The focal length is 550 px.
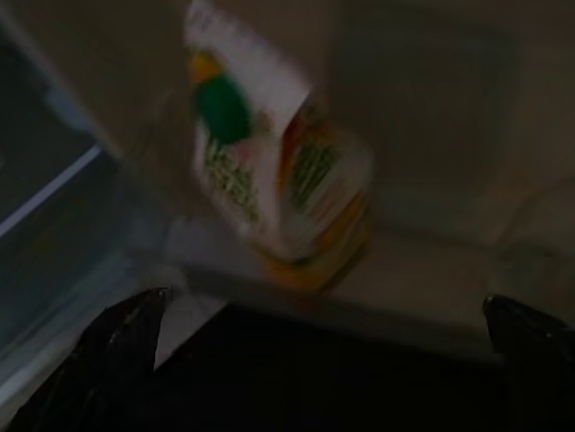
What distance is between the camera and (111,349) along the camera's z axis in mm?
83

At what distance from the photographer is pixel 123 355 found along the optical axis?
8.7 centimetres

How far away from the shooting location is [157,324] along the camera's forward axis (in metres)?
0.10

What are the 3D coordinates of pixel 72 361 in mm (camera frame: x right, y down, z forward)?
(-32, 22, 80)

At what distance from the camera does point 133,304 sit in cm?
9.5

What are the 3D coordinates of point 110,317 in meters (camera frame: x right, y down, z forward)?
(-0.030, 0.017, 0.090)

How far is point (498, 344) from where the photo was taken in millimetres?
104

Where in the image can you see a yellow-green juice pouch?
(276, 181)

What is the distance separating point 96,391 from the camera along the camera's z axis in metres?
0.07

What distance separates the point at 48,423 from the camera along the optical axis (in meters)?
0.07

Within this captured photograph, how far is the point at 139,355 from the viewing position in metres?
0.09
